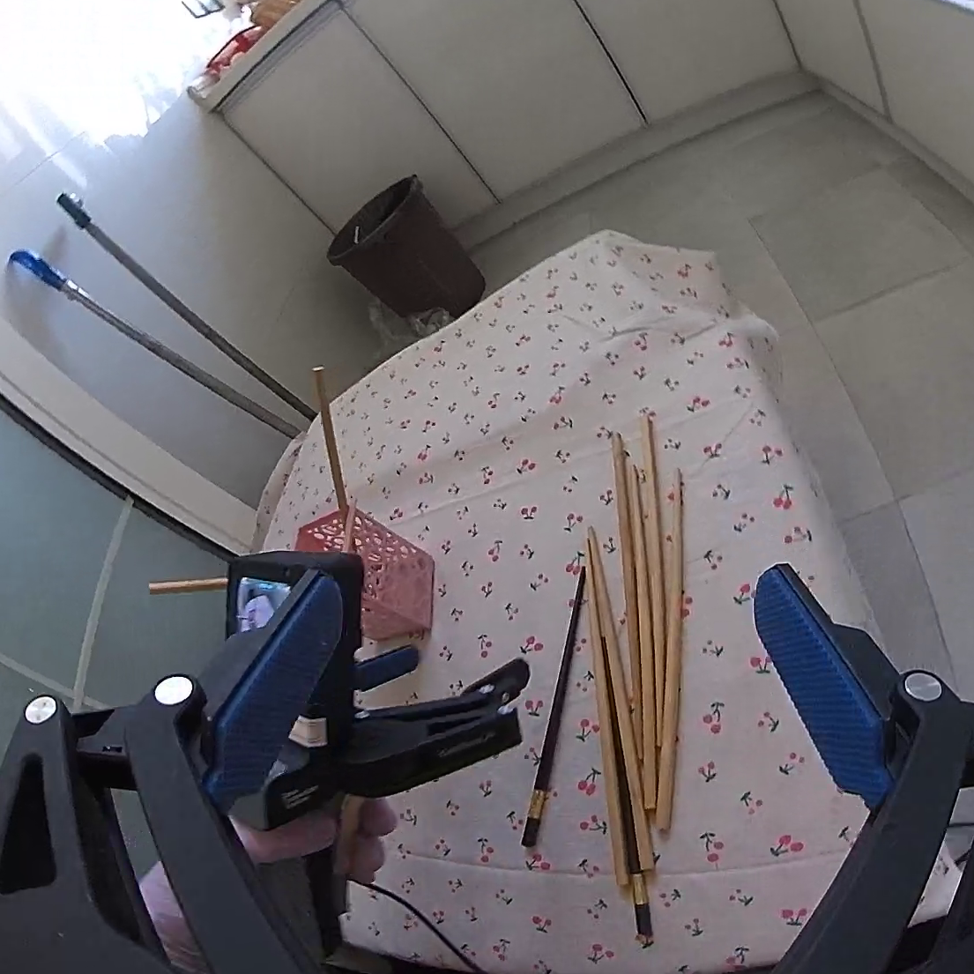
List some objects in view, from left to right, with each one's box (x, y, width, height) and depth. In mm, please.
- brown trash can: [328, 175, 157, 142]; 1011 mm
- wooden chopstick: [585, 542, 44, 346]; 287 mm
- wooden chopstick: [587, 526, 67, 347]; 277 mm
- wooden chopstick: [628, 461, 29, 348]; 295 mm

